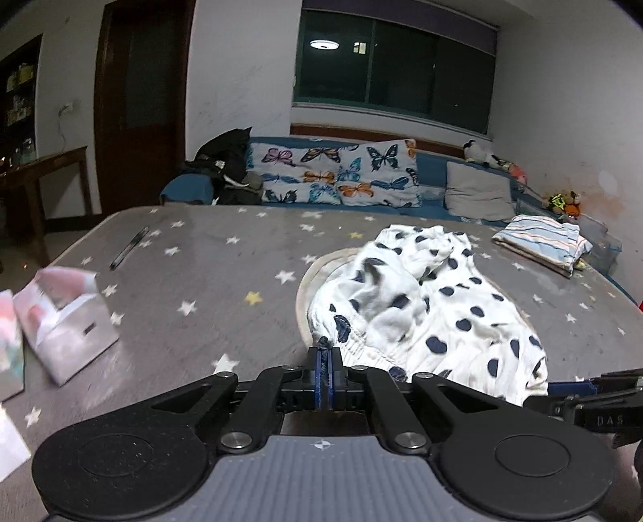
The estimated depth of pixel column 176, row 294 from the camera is 32.4 centimeters.
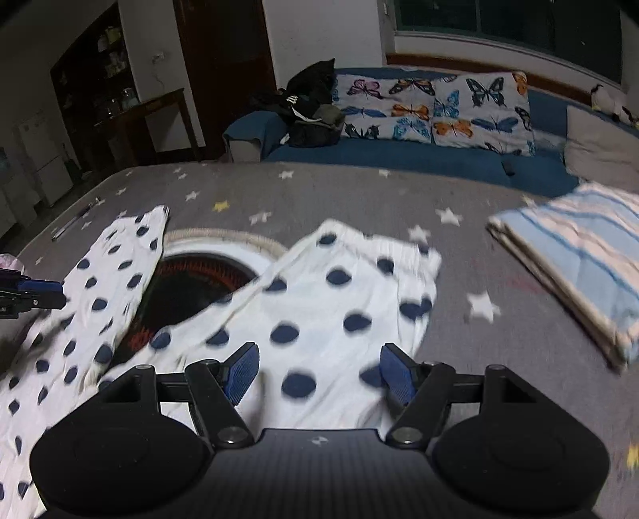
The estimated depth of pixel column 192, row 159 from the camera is 260.2 centimeters.
